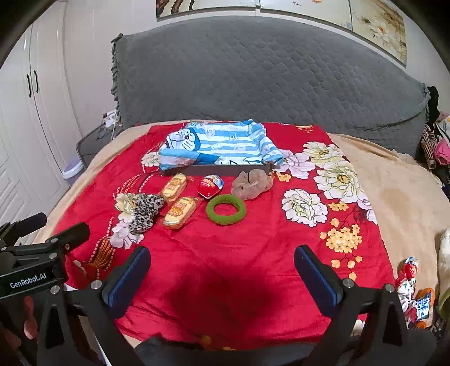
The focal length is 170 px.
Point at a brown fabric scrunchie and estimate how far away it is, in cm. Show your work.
Location: (252, 183)
Endpoints: (231, 188), (272, 180)
Apparent size = √((272 − 231)² + (188 − 180)²) = 42 px
Actual size ≈ 9.5 cm
Depth = focal length × actual size ÷ apparent size = 170 × 9.5 ÷ 42 = 38.5 cm
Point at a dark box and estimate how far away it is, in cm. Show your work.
Location: (214, 170)
Endpoints: (162, 171), (272, 170)
Apparent size = √((272 − 162)² + (171 − 170)²) = 110 px
Actual size ≈ 30.4 cm
Depth = focal length × actual size ÷ apparent size = 170 × 30.4 ÷ 110 = 47.0 cm
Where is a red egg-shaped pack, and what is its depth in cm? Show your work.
Location: (209, 185)
Endpoints: (200, 195), (219, 176)
Apparent size = √((219 − 200)² + (195 − 176)²) = 27 px
Actual size ≈ 6.3 cm
Depth = focal length × actual size ÷ apparent size = 170 × 6.3 ÷ 27 = 39.7 cm
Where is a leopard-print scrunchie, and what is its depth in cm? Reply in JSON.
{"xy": [146, 211], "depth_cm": 33.5}
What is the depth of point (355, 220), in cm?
29.8
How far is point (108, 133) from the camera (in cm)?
90.3
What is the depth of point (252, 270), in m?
0.265
